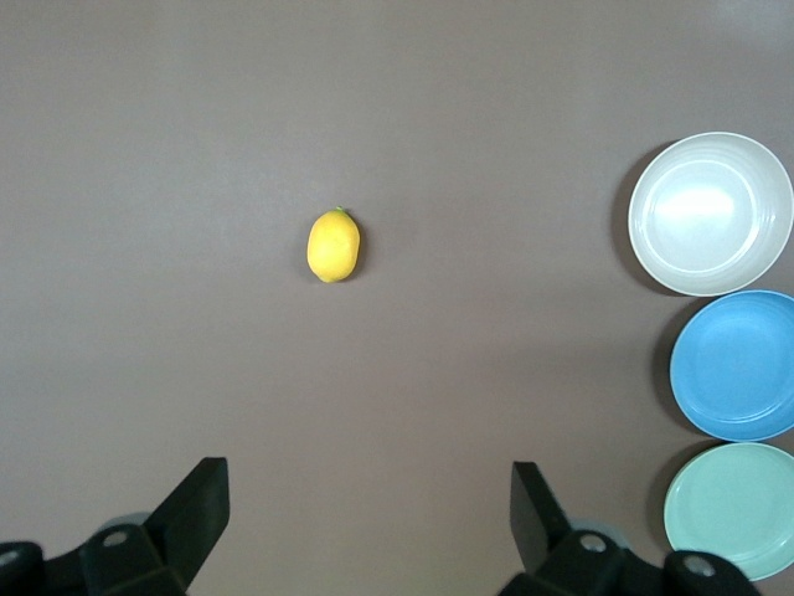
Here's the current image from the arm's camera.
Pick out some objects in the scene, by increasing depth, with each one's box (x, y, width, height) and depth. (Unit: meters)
yellow lemon: [306, 207, 54, 76]; 0.572 m
white plate: [629, 133, 165, 163]; 0.598 m
blue plate: [670, 291, 124, 150]; 0.623 m
mint green plate: [664, 443, 130, 138]; 0.648 m

